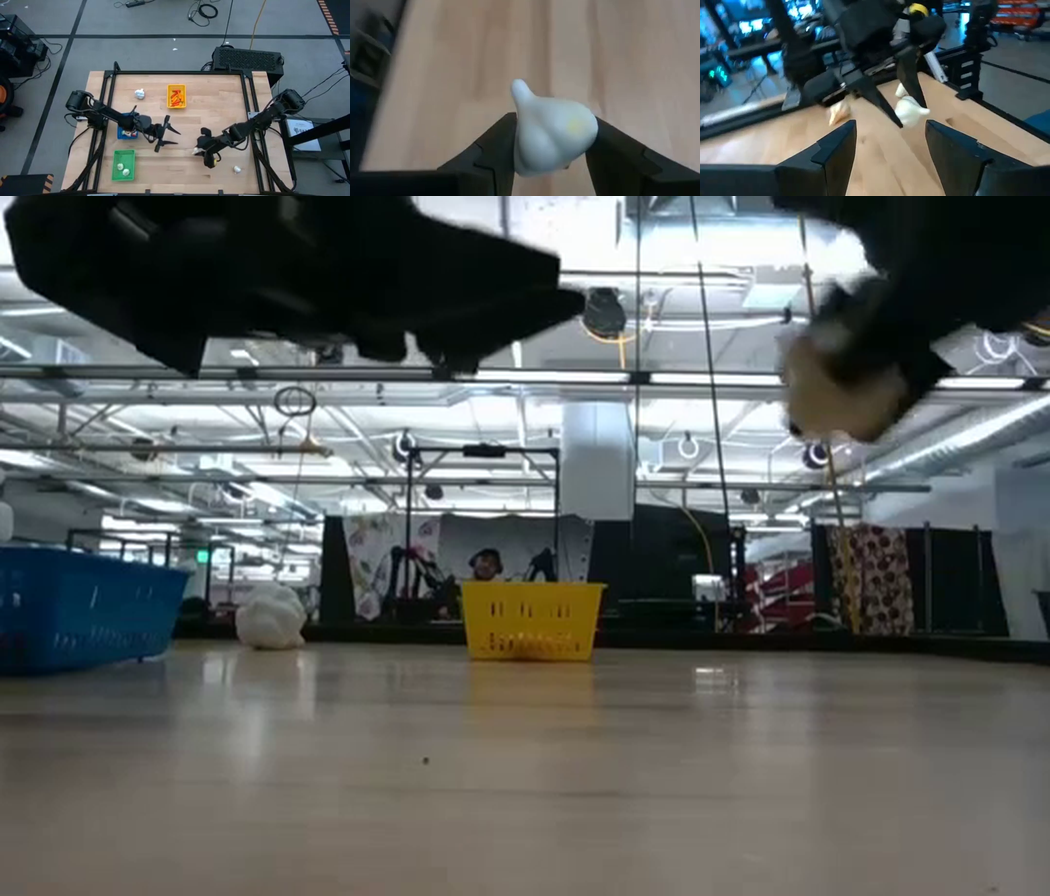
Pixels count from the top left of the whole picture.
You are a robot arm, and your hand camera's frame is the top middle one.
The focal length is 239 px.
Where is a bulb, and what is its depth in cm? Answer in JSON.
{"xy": [548, 132], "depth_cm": 8.4}
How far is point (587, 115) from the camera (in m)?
0.089
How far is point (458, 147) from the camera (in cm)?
21.7
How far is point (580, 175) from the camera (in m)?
0.187
